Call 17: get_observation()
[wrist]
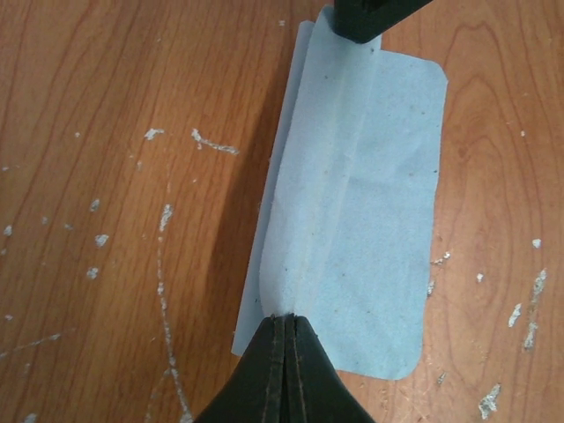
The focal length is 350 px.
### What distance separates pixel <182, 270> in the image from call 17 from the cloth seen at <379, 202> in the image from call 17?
81 mm

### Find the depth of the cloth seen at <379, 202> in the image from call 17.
138 mm

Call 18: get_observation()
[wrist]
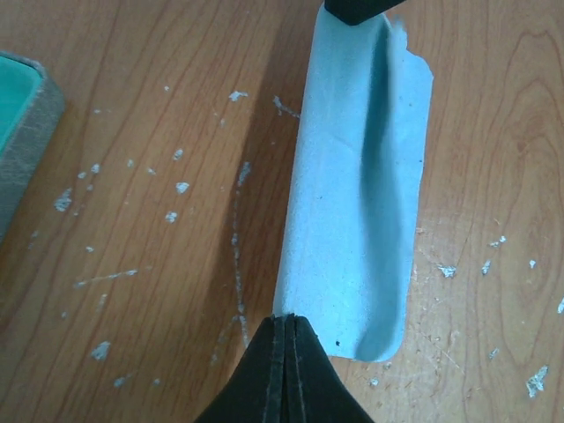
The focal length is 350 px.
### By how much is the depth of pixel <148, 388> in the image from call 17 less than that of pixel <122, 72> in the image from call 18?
23 mm

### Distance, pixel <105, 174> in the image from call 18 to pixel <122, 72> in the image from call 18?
45 mm

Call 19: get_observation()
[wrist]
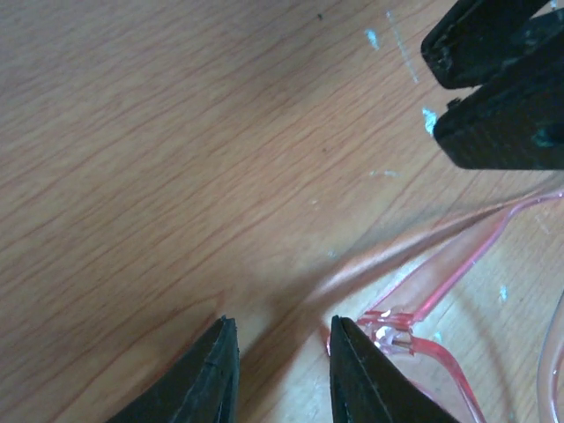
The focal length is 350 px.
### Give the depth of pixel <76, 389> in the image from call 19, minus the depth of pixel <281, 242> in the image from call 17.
-43 mm

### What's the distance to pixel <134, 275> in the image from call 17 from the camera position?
126 mm

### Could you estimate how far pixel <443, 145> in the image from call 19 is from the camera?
67 mm

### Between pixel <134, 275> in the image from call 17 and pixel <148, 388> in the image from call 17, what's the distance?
40 mm

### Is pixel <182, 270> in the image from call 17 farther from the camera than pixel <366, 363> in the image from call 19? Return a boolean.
True

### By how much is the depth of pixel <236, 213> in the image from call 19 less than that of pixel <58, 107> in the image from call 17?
33 mm

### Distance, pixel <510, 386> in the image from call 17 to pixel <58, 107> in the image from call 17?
206 mm

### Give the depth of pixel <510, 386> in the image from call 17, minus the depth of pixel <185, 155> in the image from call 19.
29 mm

